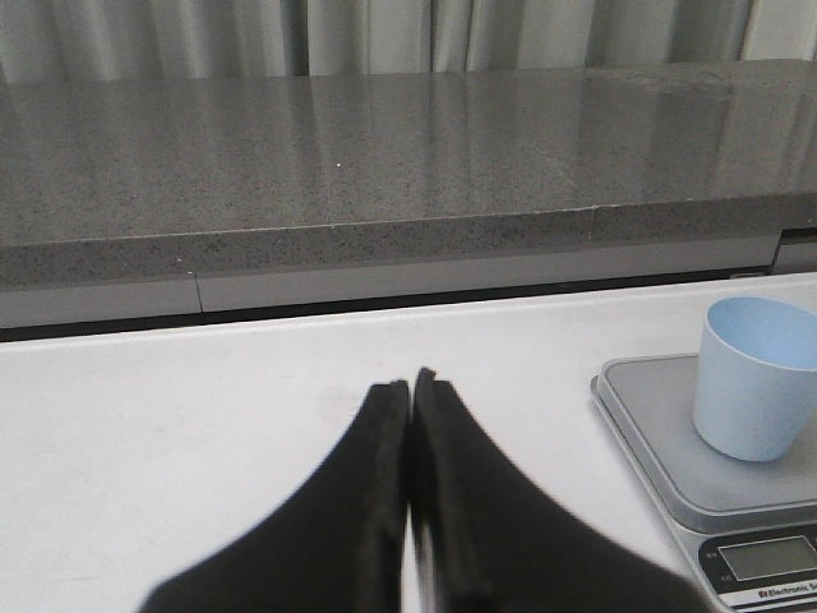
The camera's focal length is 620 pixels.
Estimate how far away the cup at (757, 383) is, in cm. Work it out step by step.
Real size ≈ 10.1 cm
Edges: (750, 460), (765, 297)
Size in the image = √((765 − 750)² + (460 − 297)²) = 164 px
Depth = focal length × real size / size in the image = 620 × 10.1 / 164 = 38.2 cm
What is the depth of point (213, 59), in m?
1.067
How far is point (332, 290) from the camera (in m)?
0.595
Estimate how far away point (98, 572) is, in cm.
36.7
